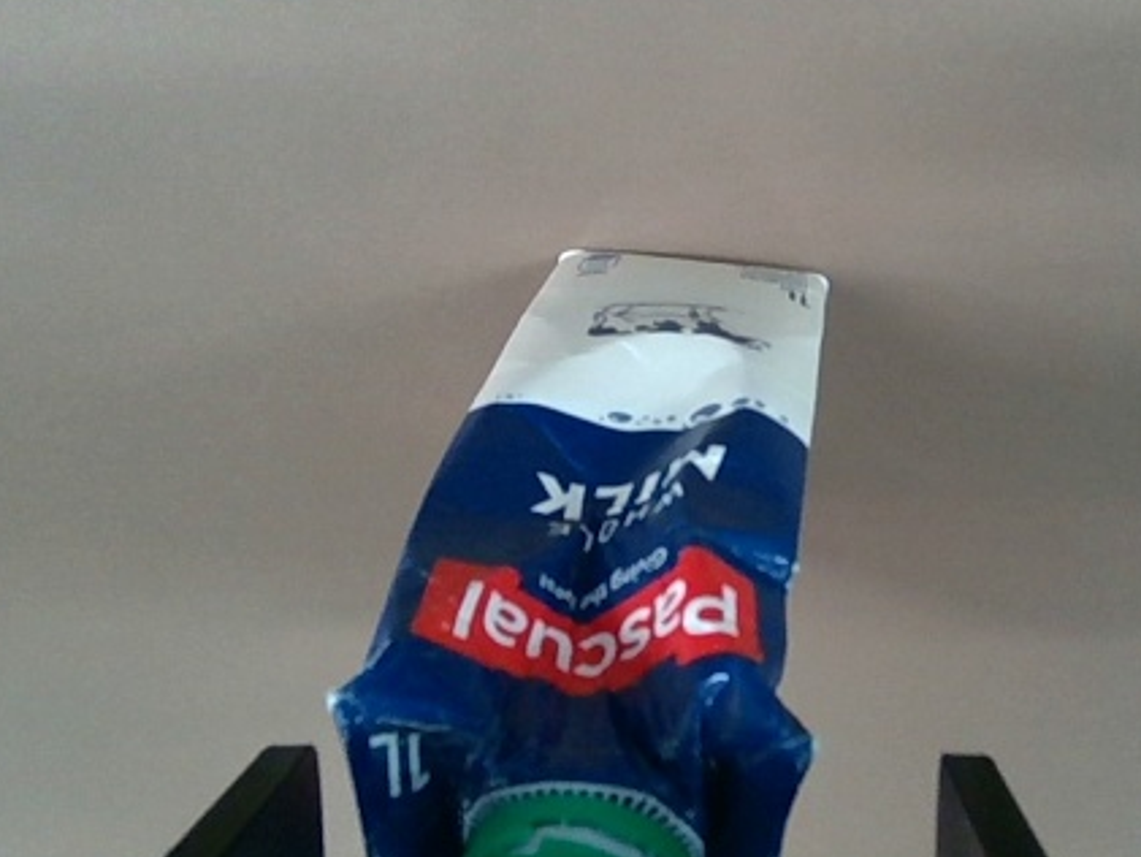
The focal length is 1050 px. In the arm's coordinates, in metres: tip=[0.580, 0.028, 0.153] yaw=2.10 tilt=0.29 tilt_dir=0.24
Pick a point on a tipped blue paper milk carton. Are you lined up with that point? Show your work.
Tipped blue paper milk carton: at (603, 641)
Spot straight below the gripper: (639, 779)
Error right in the picture ≈ -0.003 m
Error up in the picture ≈ 0.028 m
Picture right, in the arm's axes = (cos(yaw), sin(yaw)) = (cos(2.10), sin(2.10)) = (-0.505, 0.863)
Picture up, in the arm's axes = (-sin(yaw), cos(yaw)) = (-0.863, -0.505)
Move = error right × picture right + error up × picture up = -0.003 × (-0.505, 0.863) + 0.028 × (-0.863, -0.505) = (-0.023, -0.017) m
New position = tip + move = (0.580, 0.028) + (-0.023, -0.017) = (0.557, 0.011) m
Distance to move = √((-0.023)² + (-0.017)²) = 0.029 m
Lined up (within 0.02 m)? 0.029 ≥ 0.02, so no
